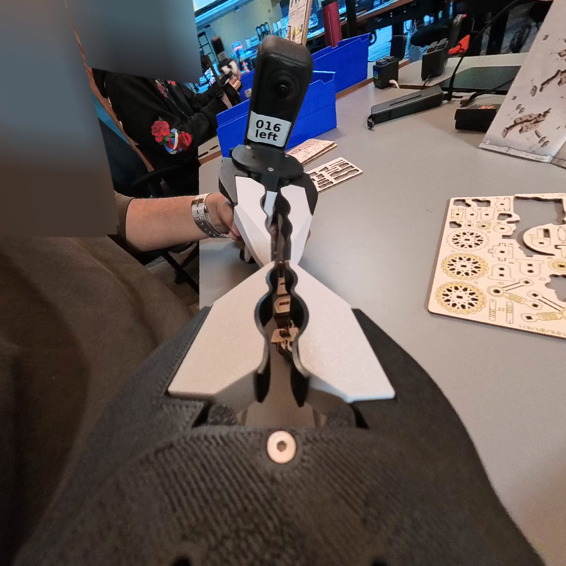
camera-to-smaller sheet at (333, 173) distance:
16.5 inches
further back: point (177, 421) or the laser-cut wooden sheet at (490, 275):
The laser-cut wooden sheet at (490, 275)
front-most of point (476, 346), the grey table at (383, 245):
Point (476, 346)
point (21, 269) depth (from camera):
8.0 inches
